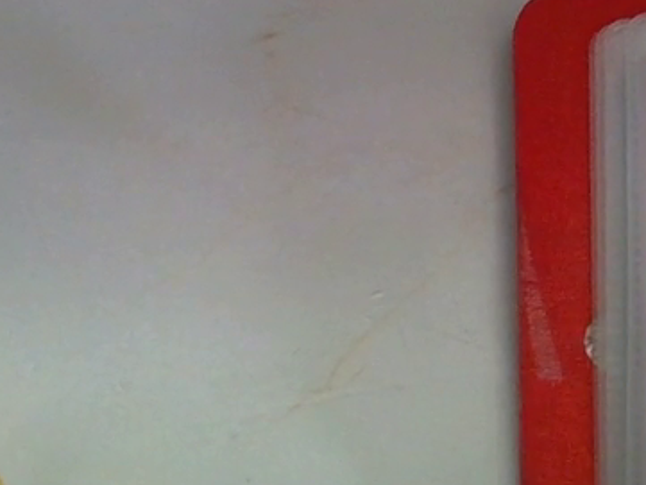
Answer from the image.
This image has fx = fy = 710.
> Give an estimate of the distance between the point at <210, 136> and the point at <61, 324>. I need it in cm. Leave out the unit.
3.8
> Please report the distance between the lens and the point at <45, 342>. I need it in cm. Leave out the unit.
11.2
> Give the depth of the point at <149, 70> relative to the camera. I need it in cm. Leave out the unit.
11.5
